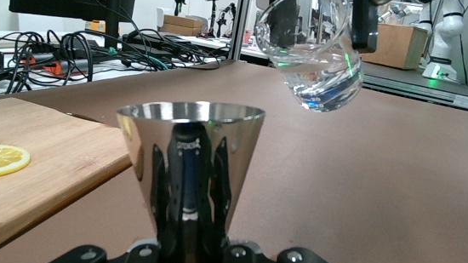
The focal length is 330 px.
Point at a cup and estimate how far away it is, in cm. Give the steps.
Location: (312, 51)
Endpoints: (283, 72), (349, 23)
Size in pixels = √((349 − 283)² + (72 − 23)²) = 82 px
Actual size ≈ 5.9 cm
Depth = focal length × actual size ÷ size in pixels = 330 × 5.9 ÷ 82 = 23.7 cm
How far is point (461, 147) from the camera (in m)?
0.665
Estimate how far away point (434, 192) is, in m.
0.429
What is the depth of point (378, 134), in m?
0.657
